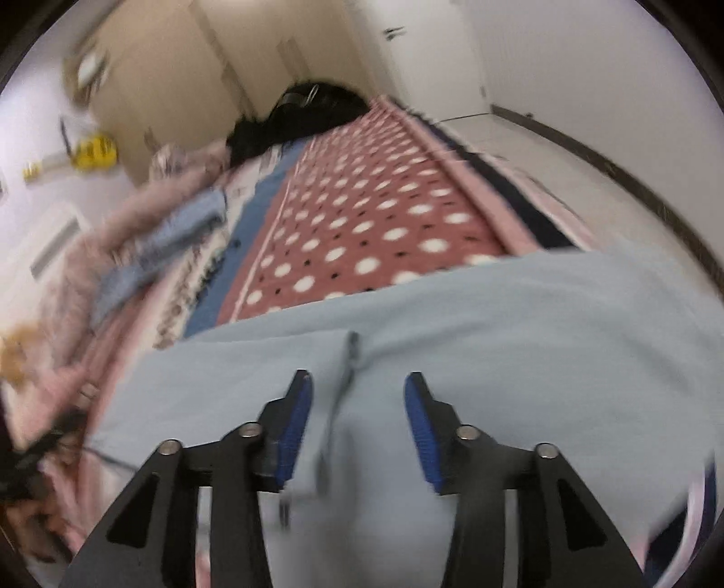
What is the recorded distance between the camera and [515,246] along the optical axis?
0.19 metres

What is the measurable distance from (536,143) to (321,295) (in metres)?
2.04

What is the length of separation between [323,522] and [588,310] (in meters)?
0.18

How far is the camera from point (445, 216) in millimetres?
243

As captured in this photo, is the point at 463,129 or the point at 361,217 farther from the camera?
the point at 463,129

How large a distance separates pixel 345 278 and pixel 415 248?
0.214ft

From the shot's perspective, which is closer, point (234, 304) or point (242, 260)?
point (234, 304)

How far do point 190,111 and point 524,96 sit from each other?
8.297ft

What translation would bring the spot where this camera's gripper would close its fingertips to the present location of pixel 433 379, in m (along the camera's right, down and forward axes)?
(0.041, 0.002, 0.013)

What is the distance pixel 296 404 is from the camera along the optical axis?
0.09m

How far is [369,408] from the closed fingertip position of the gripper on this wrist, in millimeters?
26

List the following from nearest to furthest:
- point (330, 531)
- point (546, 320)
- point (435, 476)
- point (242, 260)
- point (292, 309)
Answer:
point (435, 476) < point (330, 531) < point (546, 320) < point (292, 309) < point (242, 260)

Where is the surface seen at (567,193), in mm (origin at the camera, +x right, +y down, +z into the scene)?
(1012, -542, 955)

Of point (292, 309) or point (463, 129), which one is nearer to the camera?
point (292, 309)

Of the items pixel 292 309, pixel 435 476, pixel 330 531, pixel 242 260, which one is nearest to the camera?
pixel 435 476

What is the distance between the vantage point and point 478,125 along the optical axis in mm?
1848

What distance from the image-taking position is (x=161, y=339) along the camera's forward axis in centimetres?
32.3

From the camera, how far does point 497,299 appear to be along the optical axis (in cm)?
15.8

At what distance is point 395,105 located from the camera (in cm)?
73.1

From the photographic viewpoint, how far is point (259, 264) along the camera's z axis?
1.054ft

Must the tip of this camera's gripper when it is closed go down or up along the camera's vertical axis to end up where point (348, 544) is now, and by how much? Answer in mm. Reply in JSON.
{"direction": "down", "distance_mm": 74}

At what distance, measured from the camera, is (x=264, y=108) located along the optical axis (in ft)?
5.03

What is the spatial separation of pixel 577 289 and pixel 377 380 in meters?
0.14

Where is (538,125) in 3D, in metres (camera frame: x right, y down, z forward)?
(1.360, -1.349, 1.397)

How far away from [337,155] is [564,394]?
0.56 metres

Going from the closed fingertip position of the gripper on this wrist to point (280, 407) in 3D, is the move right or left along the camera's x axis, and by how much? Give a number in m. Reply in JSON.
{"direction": "left", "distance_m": 0.027}

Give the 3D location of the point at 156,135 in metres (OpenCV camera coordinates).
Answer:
(-1.597, -1.387, 1.479)
